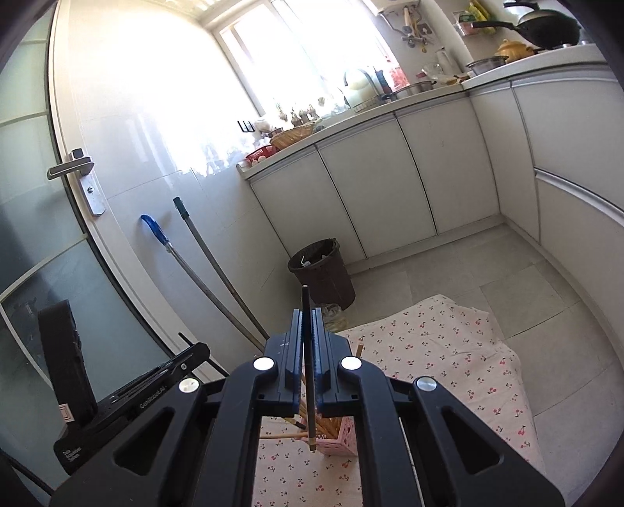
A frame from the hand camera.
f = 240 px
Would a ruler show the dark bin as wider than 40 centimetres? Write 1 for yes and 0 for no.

0

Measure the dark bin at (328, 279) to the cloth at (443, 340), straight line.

66.2 centimetres

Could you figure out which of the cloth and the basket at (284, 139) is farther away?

The basket

